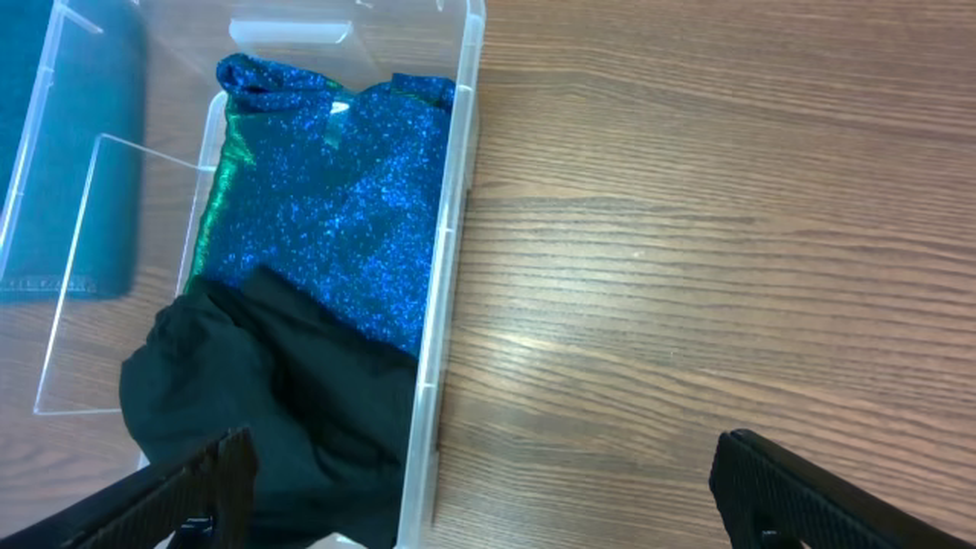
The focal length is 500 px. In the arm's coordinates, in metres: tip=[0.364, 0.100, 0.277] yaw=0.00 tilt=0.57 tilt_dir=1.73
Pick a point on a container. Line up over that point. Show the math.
Container: at (124, 128)
Going straight down, the gripper lands at: (522, 369)
Error right in the picture ≈ -0.301 m
Error up in the picture ≈ 0.179 m
Picture right, in the arm's axes = (cos(yaw), sin(yaw)) = (cos(0.00), sin(0.00)) = (1.000, 0.000)
Picture up, in the arm's axes = (-sin(yaw), cos(yaw)) = (0.000, 1.000)
Move = error right × picture right + error up × picture up = -0.301 × (1.000, 0.000) + 0.179 × (0.000, 1.000) = (-0.301, 0.179) m
Target = tip + move = (0.364, 0.100) + (-0.301, 0.179) = (0.063, 0.279) m
Length of the move = √((-0.301)² + 0.179²) = 0.350 m
Lined up before the move (within 0.02 m)? 0.350 ≥ 0.02, so no
